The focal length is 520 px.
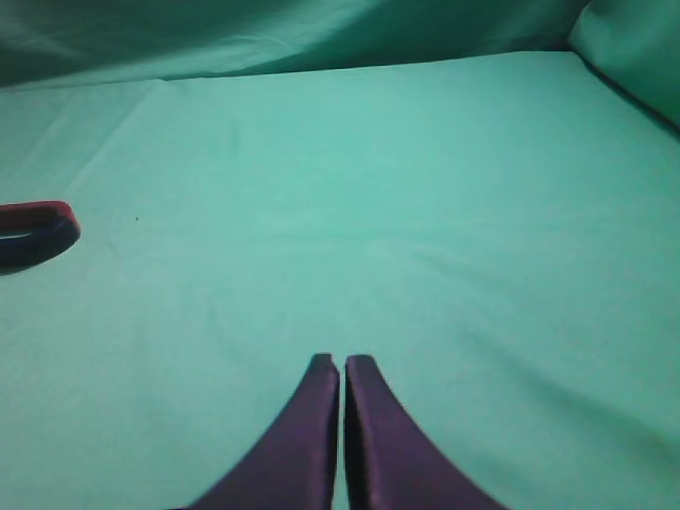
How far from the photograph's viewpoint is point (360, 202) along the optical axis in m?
0.411

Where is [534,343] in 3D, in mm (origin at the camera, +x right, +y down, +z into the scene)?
(107, 60, 292)

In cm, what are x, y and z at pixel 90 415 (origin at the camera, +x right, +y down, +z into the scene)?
(-13.5, 9.7, 28.2)

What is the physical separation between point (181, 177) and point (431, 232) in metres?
0.232

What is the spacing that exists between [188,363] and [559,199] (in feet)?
0.934

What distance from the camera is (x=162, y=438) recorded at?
0.879 ft

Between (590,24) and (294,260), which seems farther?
(590,24)

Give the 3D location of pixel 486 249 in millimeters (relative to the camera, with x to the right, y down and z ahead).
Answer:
(98, 9, 355)

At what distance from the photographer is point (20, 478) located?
0.847 feet

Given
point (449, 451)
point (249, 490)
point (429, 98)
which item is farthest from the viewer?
point (429, 98)

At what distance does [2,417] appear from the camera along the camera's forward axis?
0.287 m

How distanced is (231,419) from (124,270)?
15.5cm

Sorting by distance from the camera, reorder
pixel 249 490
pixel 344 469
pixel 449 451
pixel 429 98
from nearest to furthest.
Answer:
pixel 249 490, pixel 344 469, pixel 449 451, pixel 429 98

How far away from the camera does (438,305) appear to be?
1.049 feet

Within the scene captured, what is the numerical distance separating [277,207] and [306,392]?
0.329 metres

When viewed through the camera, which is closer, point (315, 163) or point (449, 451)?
point (449, 451)

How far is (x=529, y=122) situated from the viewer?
489 mm

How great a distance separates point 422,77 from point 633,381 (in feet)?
1.376

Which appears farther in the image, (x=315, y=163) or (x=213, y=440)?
(x=315, y=163)

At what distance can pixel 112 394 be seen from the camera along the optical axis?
291mm

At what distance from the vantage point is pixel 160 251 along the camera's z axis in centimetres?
38.5

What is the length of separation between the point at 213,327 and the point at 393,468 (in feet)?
0.873

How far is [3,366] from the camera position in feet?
1.031
